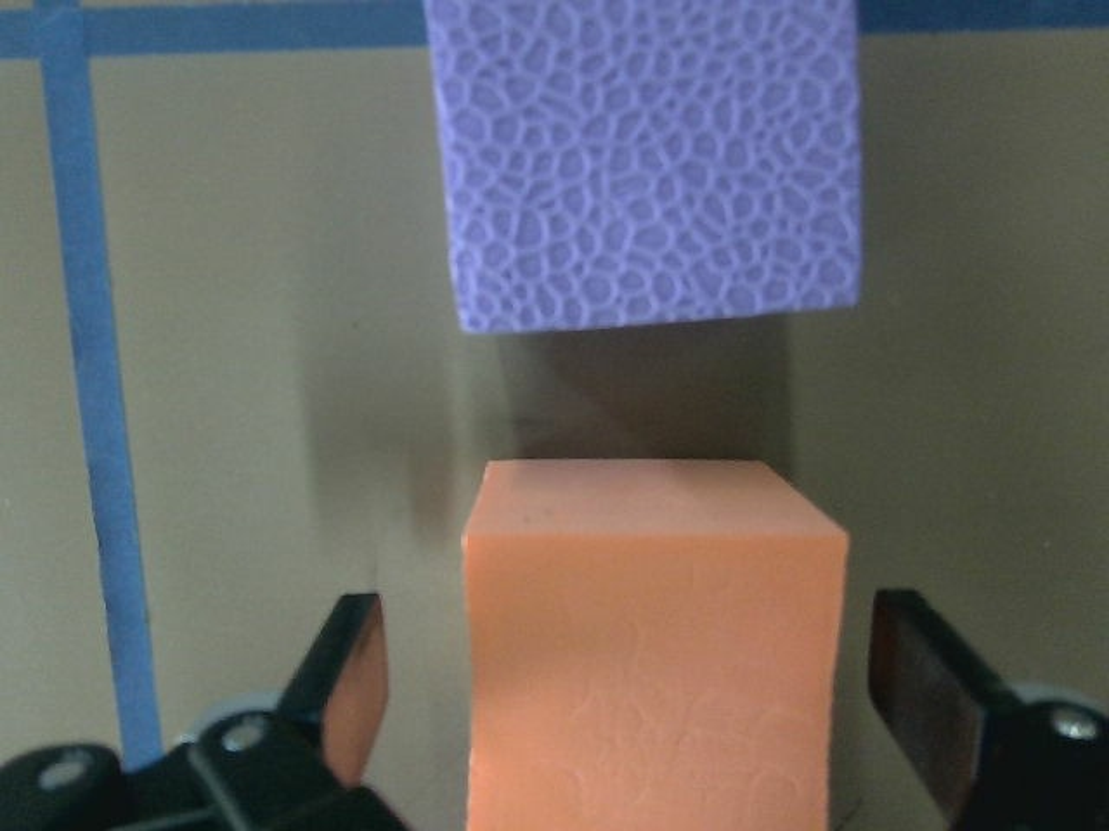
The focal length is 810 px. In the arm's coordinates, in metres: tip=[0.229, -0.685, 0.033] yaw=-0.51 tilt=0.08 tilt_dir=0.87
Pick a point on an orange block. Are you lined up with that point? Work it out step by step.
Orange block: at (655, 601)
Going straight down, the gripper lands at: (627, 609)
Offset right in the image ≈ 0.003 m
Offset up in the image ≈ 0.013 m
Image right, in the arm's axes = (cos(yaw), sin(yaw)) = (cos(-0.51), sin(-0.51)) = (0.873, -0.488)
Image up, in the arm's axes = (-sin(yaw), cos(yaw)) = (0.488, 0.873)
Move = offset right × image right + offset up × image up = 0.003 × (0.873, -0.488) + 0.013 × (0.488, 0.873) = (0.009, 0.010) m
New position = tip + move = (0.229, -0.685) + (0.009, 0.010) = (0.238, -0.675) m
Distance to move = √(0.009² + 0.010²) = 0.013 m
Lined up (within 0.02 m)? 0.013 < 0.02, so yes
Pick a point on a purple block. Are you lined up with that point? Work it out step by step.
Purple block: at (652, 154)
Going straight down, the gripper lands at: (627, 609)
Offset right in the image ≈ 0.002 m
Offset up in the image ≈ 0.080 m
Image right, in the arm's axes = (cos(yaw), sin(yaw)) = (cos(-0.51), sin(-0.51)) = (0.873, -0.488)
Image up, in the arm's axes = (-sin(yaw), cos(yaw)) = (0.488, 0.873)
Move = offset right × image right + offset up × image up = 0.002 × (0.873, -0.488) + 0.080 × (0.488, 0.873) = (0.041, 0.069) m
New position = tip + move = (0.229, -0.685) + (0.041, 0.069) = (0.270, -0.616) m
Distance to move = √(0.041² + 0.069²) = 0.080 m
Lined up (within 0.02 m)? 0.080 ≥ 0.02, so no
